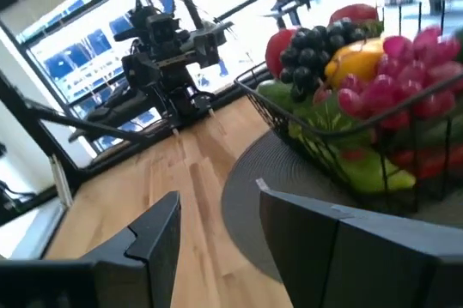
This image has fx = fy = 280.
**Relative to the gripper, where exactly is the basket at (x=399, y=202): left/right, above/below, ahead/behind? Answer in mm.**
The basket at (x=399, y=202) is 183mm to the right, 79mm down and 134mm forward.

